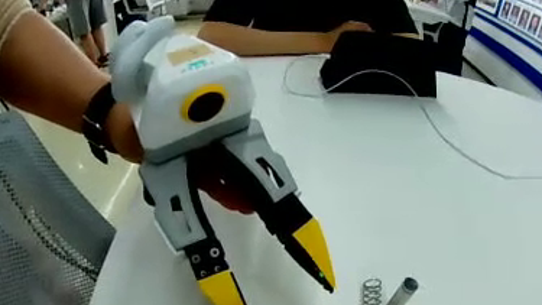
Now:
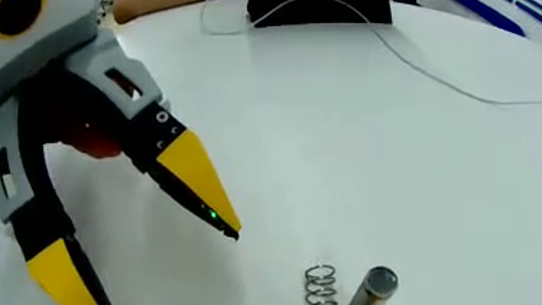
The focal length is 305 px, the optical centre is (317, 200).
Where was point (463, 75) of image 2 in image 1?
[487, 151]
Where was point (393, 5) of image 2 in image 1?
[439, 79]
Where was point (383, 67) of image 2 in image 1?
[425, 141]
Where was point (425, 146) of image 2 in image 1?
[447, 210]
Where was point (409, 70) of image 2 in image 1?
[445, 145]
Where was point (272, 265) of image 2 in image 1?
[342, 276]
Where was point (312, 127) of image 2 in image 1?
[371, 189]
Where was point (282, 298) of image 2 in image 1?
[347, 296]
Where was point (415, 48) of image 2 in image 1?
[451, 121]
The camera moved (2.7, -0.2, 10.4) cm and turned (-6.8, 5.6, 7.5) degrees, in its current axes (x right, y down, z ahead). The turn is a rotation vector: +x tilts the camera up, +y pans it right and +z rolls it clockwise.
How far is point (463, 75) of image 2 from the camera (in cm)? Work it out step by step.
Match in image 1: (487, 151)
Lens distortion: too large to triangulate
Depth: about 34.2 cm
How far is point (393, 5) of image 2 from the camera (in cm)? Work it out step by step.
Match in image 1: (439, 79)
Lens distortion: too large to triangulate
Depth: about 53.1 cm
